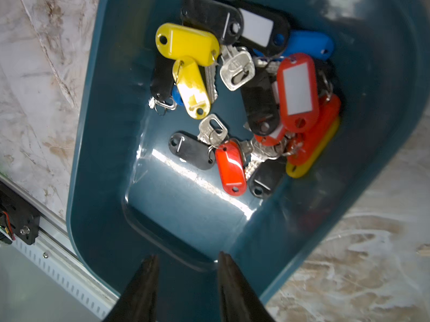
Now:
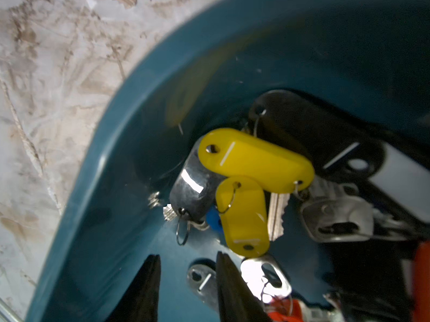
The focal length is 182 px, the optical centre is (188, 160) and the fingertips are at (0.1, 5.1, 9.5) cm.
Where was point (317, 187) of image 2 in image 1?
[224, 54]
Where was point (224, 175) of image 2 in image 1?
[174, 58]
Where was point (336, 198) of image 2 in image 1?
[234, 57]
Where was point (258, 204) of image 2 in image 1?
[195, 73]
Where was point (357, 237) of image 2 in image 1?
[249, 77]
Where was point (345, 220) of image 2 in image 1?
[241, 69]
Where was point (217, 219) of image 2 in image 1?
[179, 97]
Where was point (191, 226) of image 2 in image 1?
[166, 107]
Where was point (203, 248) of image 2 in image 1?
[176, 123]
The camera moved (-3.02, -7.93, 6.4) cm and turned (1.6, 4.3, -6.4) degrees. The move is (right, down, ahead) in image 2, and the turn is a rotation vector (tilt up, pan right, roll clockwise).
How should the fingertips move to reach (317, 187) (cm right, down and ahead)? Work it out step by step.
In image 1: (224, 54)
Lens distortion: small, but non-square pixels can throw off triangulation
Depth by eye ≈ 7.7 cm
Right of the camera = (x - centre x) * depth / focal length = (317 - 188) * 7.7 / 182 = 5.5 cm
Down from the camera = (y - centre y) * depth / focal length = (187 - 160) * 7.7 / 182 = 1.1 cm
From the fingertips = (right, down, depth) - fingertips = (5.5, 1.1, 7.7) - (0.1, 5.1, 9.5) = (5.4, -4.0, -1.8) cm
Would the fingertips close on that exact spot? no
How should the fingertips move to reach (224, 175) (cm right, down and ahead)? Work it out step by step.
In image 1: (174, 58)
Lens distortion: small, but non-square pixels can throw off triangulation
Depth by eye ≈ 8.1 cm
Right of the camera = (x - centre x) * depth / focal length = (224 - 188) * 8.1 / 182 = 1.6 cm
Down from the camera = (y - centre y) * depth / focal length = (175 - 160) * 8.1 / 182 = 0.7 cm
From the fingertips = (right, down, depth) - fingertips = (1.6, 0.7, 8.1) - (0.1, 5.1, 9.5) = (1.5, -4.4, -1.4) cm
Would the fingertips close on that exact spot? no
